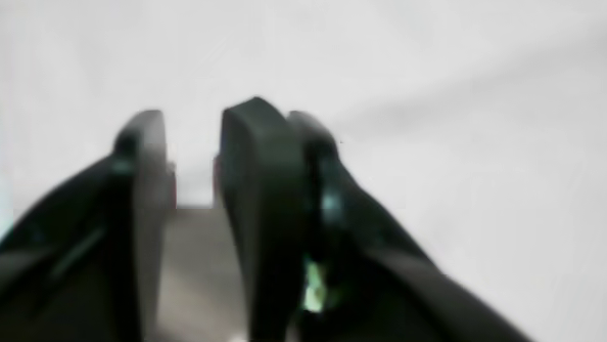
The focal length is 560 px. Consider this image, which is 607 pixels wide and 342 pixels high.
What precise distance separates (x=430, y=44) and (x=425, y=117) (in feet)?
0.072

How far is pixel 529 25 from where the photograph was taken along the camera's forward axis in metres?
0.171

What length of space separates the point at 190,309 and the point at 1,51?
128 millimetres

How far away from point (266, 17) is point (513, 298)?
0.373 feet

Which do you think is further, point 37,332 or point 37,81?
point 37,81

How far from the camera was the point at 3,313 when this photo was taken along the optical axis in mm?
60

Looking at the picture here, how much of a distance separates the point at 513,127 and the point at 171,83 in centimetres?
10.8

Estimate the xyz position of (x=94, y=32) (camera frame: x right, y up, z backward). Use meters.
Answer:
(-0.078, 0.052, -0.200)

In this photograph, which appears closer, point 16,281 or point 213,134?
point 16,281

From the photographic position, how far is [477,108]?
0.170 m

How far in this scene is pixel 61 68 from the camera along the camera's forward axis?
0.654ft

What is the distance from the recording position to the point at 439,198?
16.8cm

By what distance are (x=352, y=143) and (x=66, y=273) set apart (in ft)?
0.373

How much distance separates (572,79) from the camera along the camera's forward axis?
0.553 feet

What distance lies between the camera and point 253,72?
0.184 m

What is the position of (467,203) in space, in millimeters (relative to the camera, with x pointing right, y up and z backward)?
(46, -9, -167)

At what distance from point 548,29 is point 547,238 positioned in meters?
0.059

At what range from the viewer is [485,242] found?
0.164 meters

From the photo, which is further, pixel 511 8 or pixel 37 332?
pixel 511 8

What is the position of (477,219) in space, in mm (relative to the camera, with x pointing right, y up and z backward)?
(48, -14, -166)

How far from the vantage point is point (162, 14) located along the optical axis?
196mm
